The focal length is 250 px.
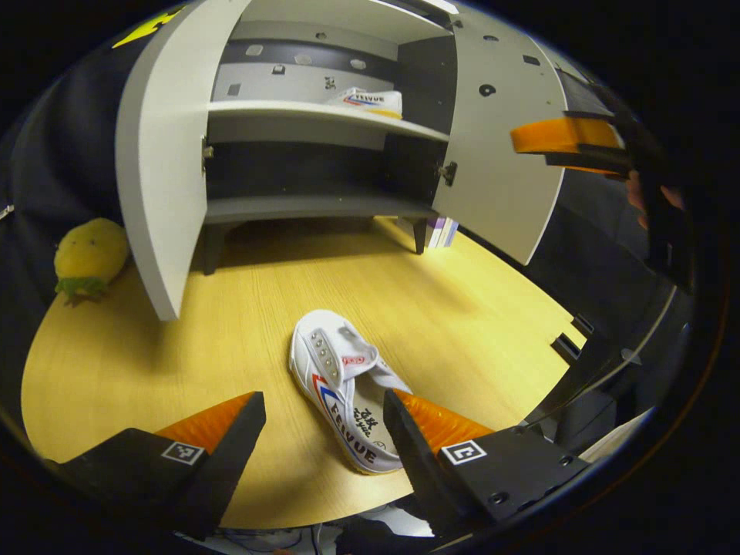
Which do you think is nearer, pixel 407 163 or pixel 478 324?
pixel 478 324

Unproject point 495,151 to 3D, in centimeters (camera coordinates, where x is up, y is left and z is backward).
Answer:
(25.2, -24.2, -34.9)

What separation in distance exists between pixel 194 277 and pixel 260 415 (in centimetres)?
33.1

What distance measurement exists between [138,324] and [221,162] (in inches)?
17.37

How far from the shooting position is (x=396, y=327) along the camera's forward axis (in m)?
0.357

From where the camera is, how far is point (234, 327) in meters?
0.287

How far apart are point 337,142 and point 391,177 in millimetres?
179

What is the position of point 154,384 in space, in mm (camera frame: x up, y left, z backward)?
(-143, 237, -174)

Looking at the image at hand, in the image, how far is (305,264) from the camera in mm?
444

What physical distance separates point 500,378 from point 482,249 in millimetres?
516

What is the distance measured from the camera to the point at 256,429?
4.38 inches

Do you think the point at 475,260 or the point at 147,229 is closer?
the point at 147,229

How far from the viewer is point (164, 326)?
244mm

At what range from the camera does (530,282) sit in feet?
1.998

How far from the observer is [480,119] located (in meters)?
0.345

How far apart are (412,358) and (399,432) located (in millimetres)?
210

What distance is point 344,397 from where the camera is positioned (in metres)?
0.190

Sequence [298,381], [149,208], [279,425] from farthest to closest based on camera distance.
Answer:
[298,381]
[279,425]
[149,208]

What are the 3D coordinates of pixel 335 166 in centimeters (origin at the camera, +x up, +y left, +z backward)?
(33.1, 7.8, -58.6)

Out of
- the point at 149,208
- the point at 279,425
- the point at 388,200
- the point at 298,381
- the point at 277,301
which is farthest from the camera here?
the point at 388,200

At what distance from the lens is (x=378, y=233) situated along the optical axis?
0.633 meters

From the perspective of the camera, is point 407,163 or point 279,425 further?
point 407,163

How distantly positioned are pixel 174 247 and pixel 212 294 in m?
0.218
